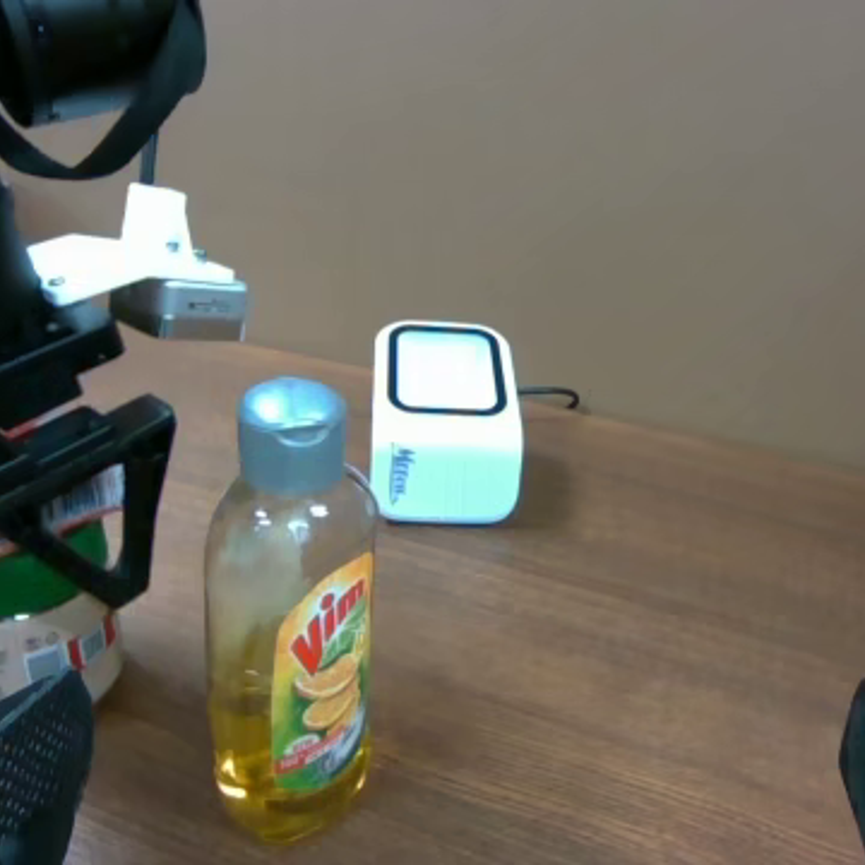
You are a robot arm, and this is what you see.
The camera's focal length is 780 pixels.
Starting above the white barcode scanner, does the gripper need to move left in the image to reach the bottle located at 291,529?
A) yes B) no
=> A) yes
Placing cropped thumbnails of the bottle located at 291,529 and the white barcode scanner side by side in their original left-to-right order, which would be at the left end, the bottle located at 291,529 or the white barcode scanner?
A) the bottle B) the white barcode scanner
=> A) the bottle
